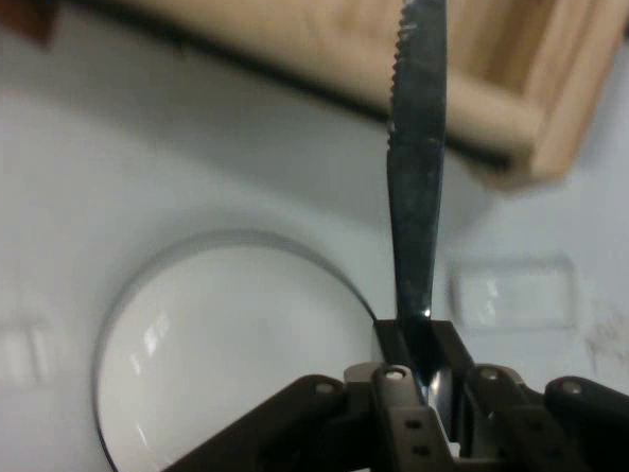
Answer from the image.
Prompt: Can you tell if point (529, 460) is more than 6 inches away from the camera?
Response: no

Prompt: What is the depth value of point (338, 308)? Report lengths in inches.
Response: 15.5 inches or so.

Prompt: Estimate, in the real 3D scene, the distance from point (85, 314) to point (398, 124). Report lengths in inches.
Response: They're about 11.8 inches apart.

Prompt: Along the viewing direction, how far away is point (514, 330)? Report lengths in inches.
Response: Depth: 15.4 inches.

